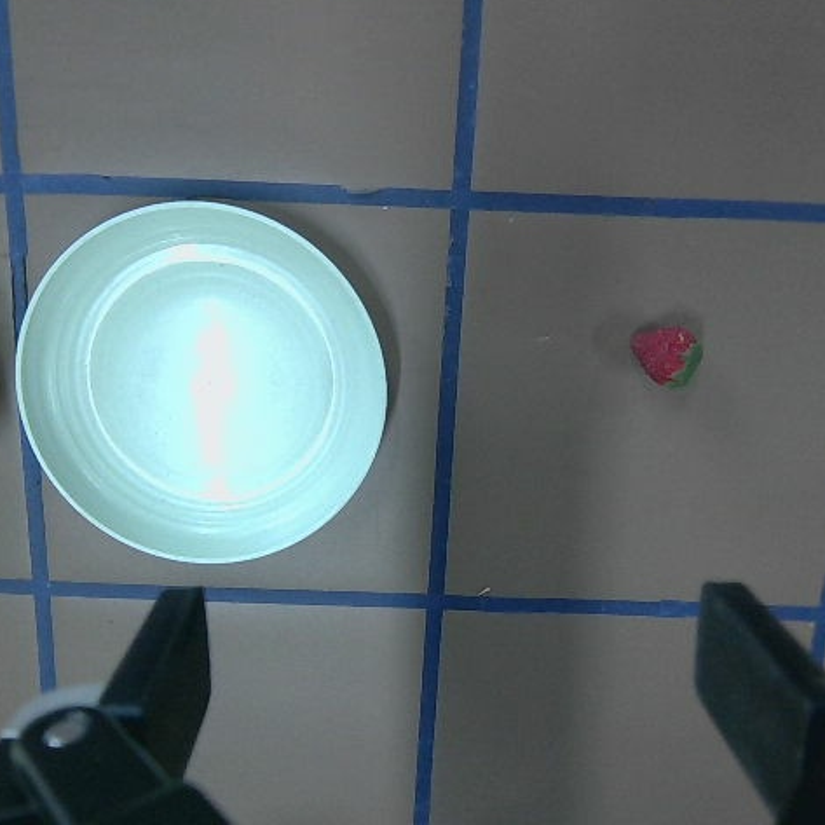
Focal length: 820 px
Taking the gripper as zero, is the strawberry seen at x=670, y=353's sideways error toward the camera's left or right?
a. right b. left

a.

To grab the strawberry seen at x=670, y=353, should the gripper head left or right in the camera's view?
a. left b. right

b.

